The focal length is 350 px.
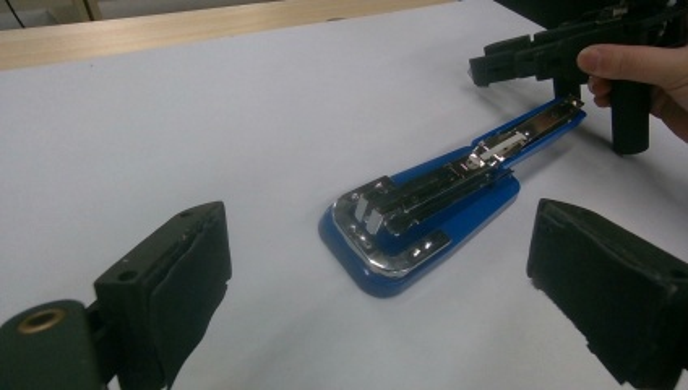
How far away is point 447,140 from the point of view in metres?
0.267

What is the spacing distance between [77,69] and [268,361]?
0.239 meters

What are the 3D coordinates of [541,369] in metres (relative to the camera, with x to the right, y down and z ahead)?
(0.091, 0.081, 0.162)

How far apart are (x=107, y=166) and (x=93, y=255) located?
0.058 meters

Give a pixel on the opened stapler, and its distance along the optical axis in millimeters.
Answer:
[430, 212], 180 millimeters

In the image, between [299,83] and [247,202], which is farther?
[299,83]

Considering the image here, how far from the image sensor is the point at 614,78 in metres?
0.248

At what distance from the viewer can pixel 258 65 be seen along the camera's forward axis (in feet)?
0.939

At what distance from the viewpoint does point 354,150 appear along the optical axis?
0.240 m

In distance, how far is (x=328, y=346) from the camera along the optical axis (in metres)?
0.152

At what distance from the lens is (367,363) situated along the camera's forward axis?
15.0cm

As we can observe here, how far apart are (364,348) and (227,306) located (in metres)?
0.063

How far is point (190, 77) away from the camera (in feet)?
0.851

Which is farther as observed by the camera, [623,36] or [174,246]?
[623,36]

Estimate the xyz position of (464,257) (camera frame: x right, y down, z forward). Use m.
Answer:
(0.067, 0.035, 0.197)

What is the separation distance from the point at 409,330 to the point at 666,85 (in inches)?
9.51

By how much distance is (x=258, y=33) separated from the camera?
32.0cm

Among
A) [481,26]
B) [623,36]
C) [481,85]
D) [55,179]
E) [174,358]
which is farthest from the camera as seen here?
[481,26]
